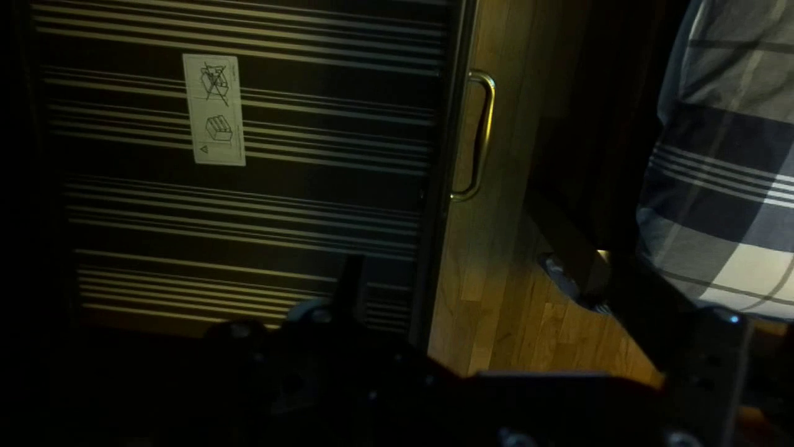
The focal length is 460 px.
Q1. Ignore everything else; how wide is the paper label at (213,111)? Roughly is fine.
A1. About 5 centimeters.

Q2. How long is the paper label at (213,111) please? Roughly is fine.
A2. About 10 centimeters.

Q3. What's the distance to the paper label at (213,111) from the camera position? Roughly is fine.
A3. About 41 centimeters.

